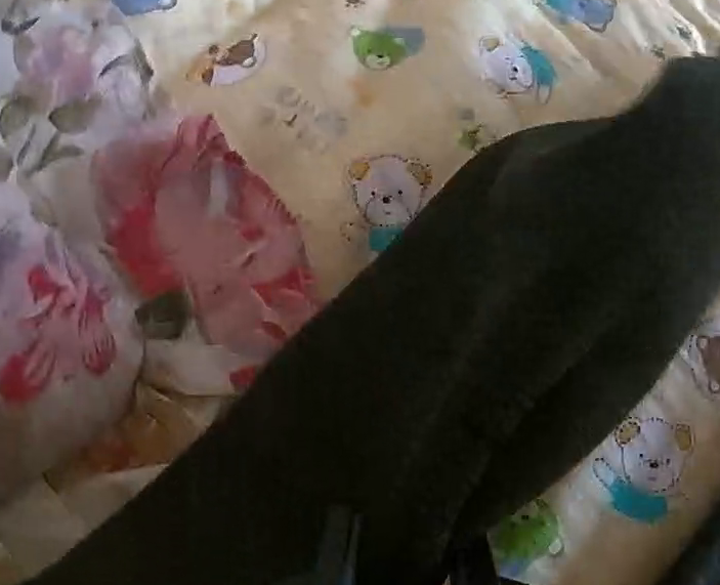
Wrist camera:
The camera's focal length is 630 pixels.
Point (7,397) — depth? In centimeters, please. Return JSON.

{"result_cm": 14.4}

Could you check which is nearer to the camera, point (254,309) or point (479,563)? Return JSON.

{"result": "point (479,563)"}

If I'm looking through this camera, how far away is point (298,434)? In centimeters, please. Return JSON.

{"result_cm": 12.7}

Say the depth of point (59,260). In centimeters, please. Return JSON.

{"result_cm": 16.1}

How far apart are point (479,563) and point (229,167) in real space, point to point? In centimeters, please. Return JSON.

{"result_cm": 14.0}

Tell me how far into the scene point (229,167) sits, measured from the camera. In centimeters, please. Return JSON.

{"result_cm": 19.3}

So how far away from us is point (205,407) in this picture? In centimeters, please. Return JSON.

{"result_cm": 17.1}

